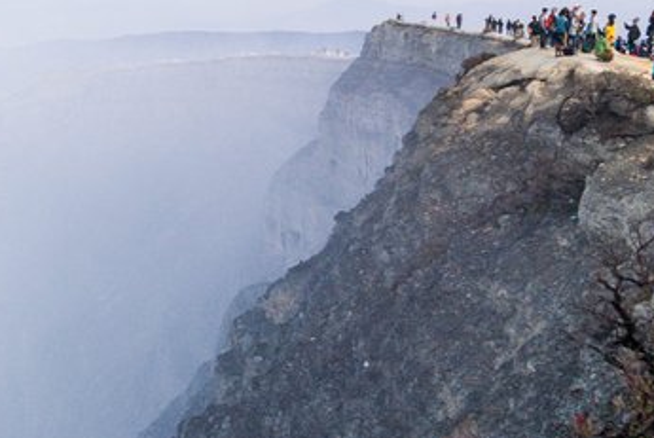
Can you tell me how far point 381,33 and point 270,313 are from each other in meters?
33.3

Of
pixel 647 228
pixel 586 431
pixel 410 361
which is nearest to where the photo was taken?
pixel 586 431

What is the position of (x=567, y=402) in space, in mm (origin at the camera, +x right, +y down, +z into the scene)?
(4628, 3520, 16568)

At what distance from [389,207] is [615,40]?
11.8 m

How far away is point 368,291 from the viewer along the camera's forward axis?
30136mm

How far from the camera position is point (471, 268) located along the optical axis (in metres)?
24.4

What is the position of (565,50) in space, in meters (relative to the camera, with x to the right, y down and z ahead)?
(9.32, -6.57, 32.92)

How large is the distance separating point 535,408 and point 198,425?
18.8 meters

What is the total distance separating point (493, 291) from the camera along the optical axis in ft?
73.8

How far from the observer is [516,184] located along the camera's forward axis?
2606cm

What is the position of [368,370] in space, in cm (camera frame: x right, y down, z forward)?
(124, 444, 2539)

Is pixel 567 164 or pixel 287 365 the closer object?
pixel 567 164

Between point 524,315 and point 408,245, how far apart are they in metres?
8.78

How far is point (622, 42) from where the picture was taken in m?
39.2

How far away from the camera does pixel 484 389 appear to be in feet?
65.4

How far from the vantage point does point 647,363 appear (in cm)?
1146

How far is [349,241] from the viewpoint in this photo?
3668 centimetres

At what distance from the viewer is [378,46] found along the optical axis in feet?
233

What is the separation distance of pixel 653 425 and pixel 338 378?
16808 mm

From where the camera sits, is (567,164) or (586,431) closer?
(586,431)

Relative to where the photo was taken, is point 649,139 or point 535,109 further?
point 535,109

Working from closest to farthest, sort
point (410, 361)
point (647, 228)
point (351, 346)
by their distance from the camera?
point (647, 228) < point (410, 361) < point (351, 346)

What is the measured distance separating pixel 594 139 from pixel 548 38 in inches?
597
